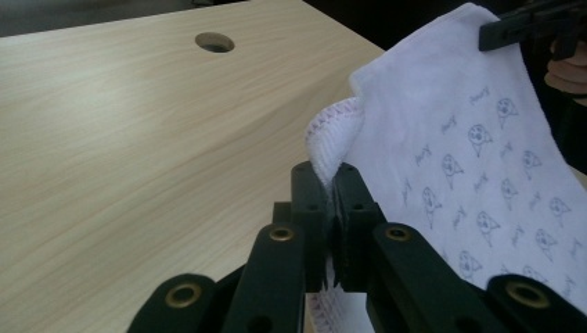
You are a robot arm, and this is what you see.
The spot at pixel 98,18 is less than 2.1 m from camera, true? (Y/N)
Answer:
Y
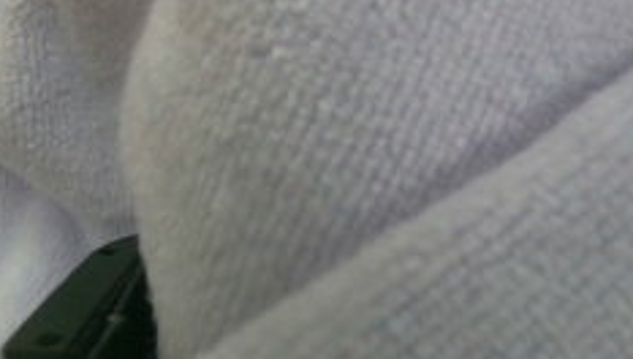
The spot at pixel 175,183 is less than 0.1 m from camera, true? (Y/N)
Answer:
Y
